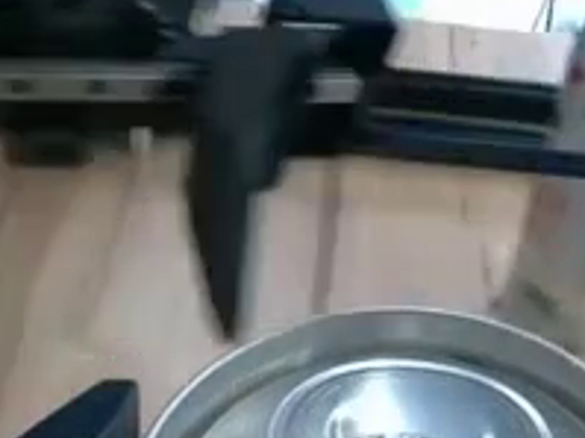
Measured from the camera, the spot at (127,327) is 44.7 centimetres away.
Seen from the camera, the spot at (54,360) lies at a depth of 42.8 centimetres.
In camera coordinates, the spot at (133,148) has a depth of 56.0 centimetres.
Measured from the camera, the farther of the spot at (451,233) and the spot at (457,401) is the spot at (451,233).
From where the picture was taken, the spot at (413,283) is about 48.5 centimetres away.
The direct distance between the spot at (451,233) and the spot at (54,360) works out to 22.1 centimetres.
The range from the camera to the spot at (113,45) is 25.2 centimetres.
